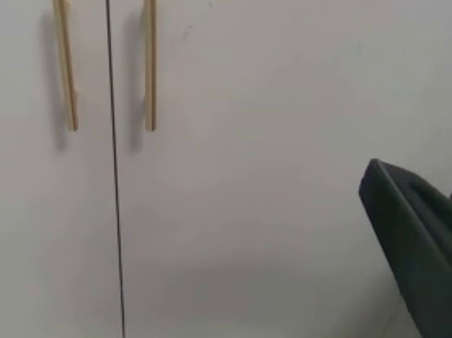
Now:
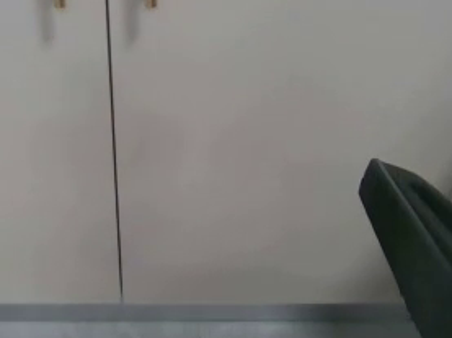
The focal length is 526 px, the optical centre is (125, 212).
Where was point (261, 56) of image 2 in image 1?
[247, 160]
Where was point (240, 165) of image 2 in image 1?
[230, 244]
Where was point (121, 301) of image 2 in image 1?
out of view
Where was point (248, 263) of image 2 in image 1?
[238, 321]
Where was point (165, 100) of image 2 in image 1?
[163, 193]
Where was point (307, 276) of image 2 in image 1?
[292, 332]
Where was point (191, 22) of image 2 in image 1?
[186, 134]
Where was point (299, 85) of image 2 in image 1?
[280, 182]
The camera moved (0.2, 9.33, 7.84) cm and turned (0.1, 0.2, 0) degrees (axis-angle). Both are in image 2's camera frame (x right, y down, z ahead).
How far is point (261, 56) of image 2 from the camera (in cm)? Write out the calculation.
In image 1: (247, 160)
Lens distortion: small
With the camera's turn undone = (247, 160) rotated by (-0.1, -0.2, 0) degrees = (245, 161)
Shift in y = 161 - 56 = 105 px
Pixels from centre = 161 - 212 = -51 px
Depth = (focal length · move down - pixels from centre · move ahead) / shift = (526 · 9.33 - (-51) · 7.84) / 105 = (4907.58 - (-399.84)) / 105 = 5307.42 / 105 = 50.5 cm
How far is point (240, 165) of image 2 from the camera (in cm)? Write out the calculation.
In image 1: (230, 244)
Lens distortion: small
With the camera's turn undone = (230, 244) rotated by (-0.1, -0.2, 0) degrees = (228, 245)
Shift in y = 245 - 165 = 80 px
Pixels from centre = 245 - 212 = 33 px
Depth = (focal length · move down - pixels from centre · move ahead) / shift = (526 · 9.33 - 33 · 7.84) / 80 = (4907.58 - 258.72) / 80 = 4648.86 / 80 = 58.1 cm
